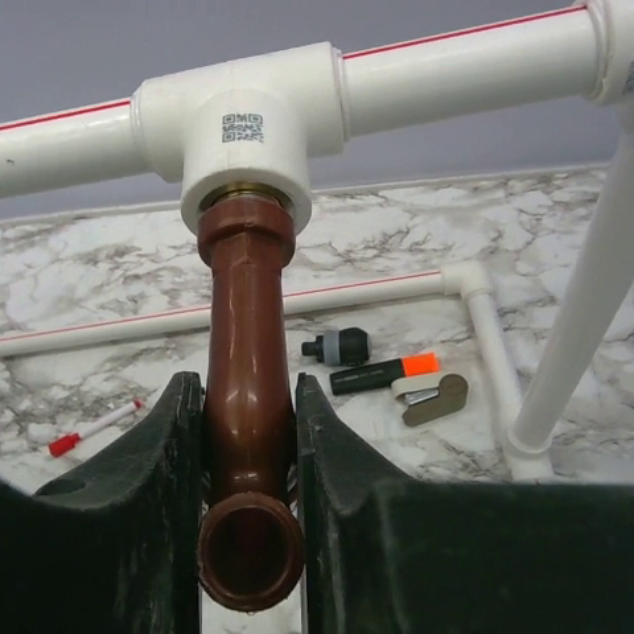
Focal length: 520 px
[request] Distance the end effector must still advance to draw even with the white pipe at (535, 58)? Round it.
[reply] 7 centimeters.
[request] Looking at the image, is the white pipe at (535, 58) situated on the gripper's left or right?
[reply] Right.
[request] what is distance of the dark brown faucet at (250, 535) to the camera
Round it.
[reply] 11 centimeters.
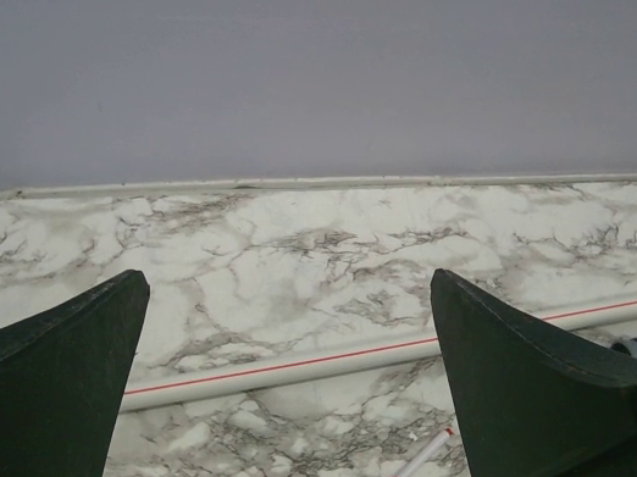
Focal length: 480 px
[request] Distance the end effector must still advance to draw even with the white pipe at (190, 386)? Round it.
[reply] 10 centimeters.
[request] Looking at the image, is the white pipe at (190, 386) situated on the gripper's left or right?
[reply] Left.
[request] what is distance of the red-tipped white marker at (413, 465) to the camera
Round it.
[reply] 45 centimeters.
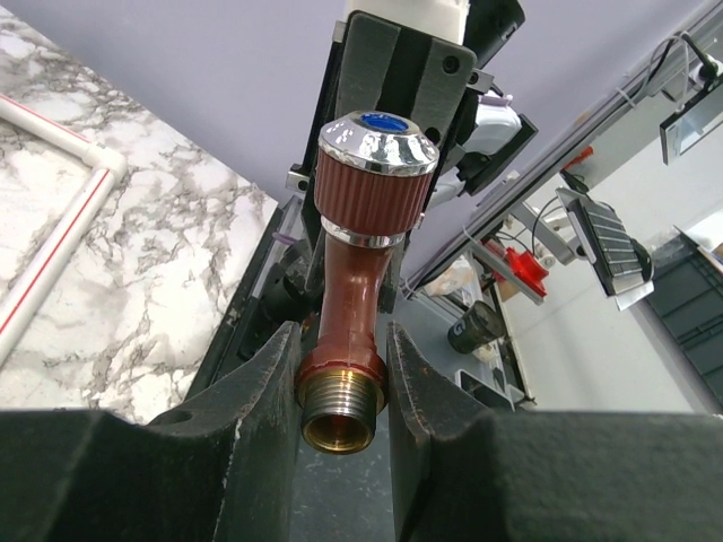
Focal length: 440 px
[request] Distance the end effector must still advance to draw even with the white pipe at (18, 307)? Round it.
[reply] 15 centimeters.
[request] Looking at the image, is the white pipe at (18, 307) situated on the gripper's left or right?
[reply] Left.
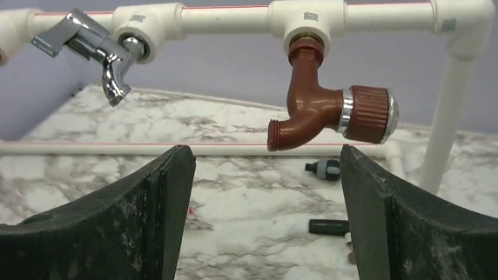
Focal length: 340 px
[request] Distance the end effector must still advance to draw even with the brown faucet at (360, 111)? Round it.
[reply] 5 centimeters.
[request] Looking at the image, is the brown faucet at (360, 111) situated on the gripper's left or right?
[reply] Right.
